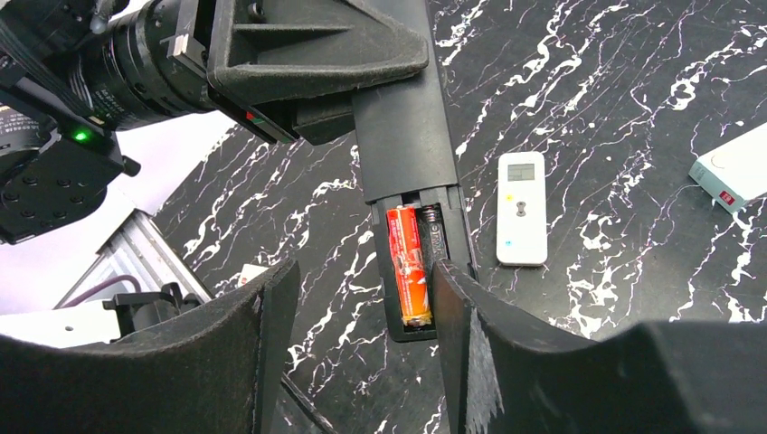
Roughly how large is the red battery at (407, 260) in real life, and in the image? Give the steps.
True span ≈ 4.2 cm
Edge pixels: (398, 207), (418, 325)
Span in pixels = √((418 - 398)² + (325 - 207)²) = 120 px
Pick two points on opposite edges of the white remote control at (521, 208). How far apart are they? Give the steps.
True span ≈ 4.9 cm
Edge pixels: (497, 208), (545, 208)
Span in pixels = 545 - 497 = 48 px
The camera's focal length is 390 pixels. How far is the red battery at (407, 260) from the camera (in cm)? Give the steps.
Distance from the camera = focal length × true span / span in pixels = 390 × 4.2 / 120 = 13.7 cm
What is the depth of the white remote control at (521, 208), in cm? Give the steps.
Distance from the camera = focal length × true span / span in pixels = 390 × 4.9 / 48 = 39.8 cm
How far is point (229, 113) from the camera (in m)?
0.18
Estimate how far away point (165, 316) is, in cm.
39.9
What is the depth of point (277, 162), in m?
0.60
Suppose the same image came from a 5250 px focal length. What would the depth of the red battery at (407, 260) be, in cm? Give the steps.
Distance from the camera = focal length × true span / span in pixels = 5250 × 4.2 / 120 = 183.8 cm
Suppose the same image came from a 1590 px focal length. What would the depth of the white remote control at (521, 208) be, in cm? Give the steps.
Distance from the camera = focal length × true span / span in pixels = 1590 × 4.9 / 48 = 162.3 cm
